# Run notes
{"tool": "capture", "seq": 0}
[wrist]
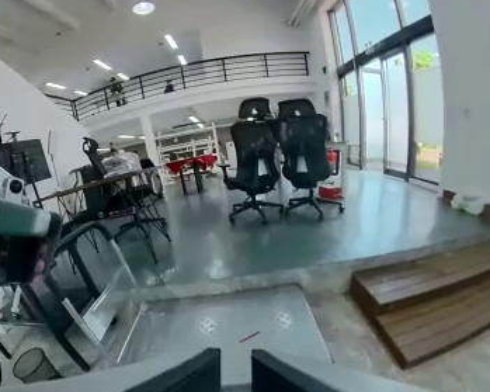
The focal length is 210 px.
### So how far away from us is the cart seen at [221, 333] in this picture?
3.1 ft

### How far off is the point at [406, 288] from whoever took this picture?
3.5 ft

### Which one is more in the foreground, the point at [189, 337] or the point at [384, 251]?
The point at [189, 337]

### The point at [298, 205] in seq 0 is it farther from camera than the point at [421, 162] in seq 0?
No

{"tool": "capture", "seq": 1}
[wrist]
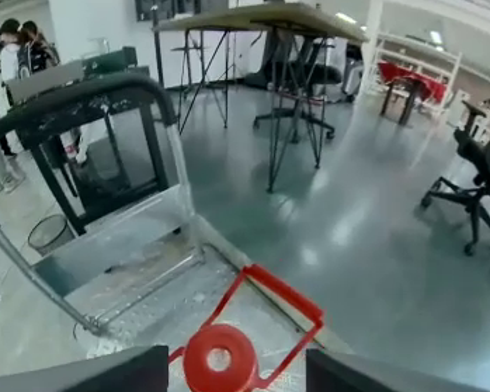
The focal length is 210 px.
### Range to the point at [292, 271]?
2.2 ft

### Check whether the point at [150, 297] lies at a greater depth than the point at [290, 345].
Yes

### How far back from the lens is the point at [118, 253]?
1.9 ft

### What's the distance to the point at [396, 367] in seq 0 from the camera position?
2.4 ft

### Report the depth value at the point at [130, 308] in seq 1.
2.0 ft

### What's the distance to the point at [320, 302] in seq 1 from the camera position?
1.9 ft

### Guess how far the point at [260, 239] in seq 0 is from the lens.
5.9 ft

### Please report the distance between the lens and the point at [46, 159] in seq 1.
2.0 ft

